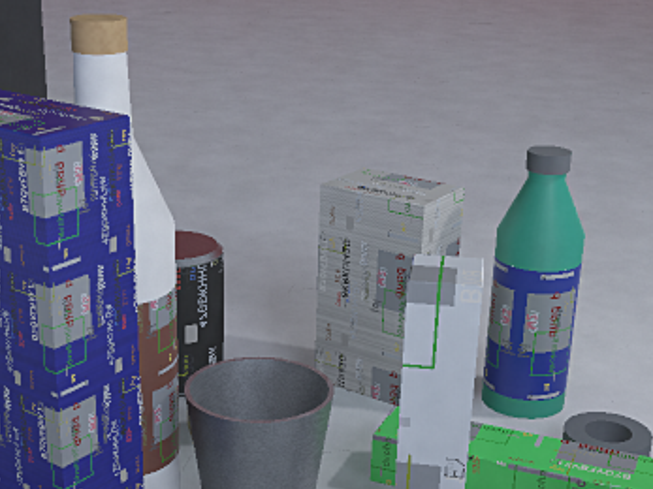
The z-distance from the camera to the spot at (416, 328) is 0.596 m.
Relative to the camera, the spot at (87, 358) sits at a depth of 0.541 m.
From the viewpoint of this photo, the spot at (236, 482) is 0.651 m away.
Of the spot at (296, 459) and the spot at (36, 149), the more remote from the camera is the spot at (296, 459).
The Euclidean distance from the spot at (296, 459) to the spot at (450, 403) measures 0.100 m.
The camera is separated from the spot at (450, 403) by 0.607 m.
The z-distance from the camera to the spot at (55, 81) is 1.967 m.
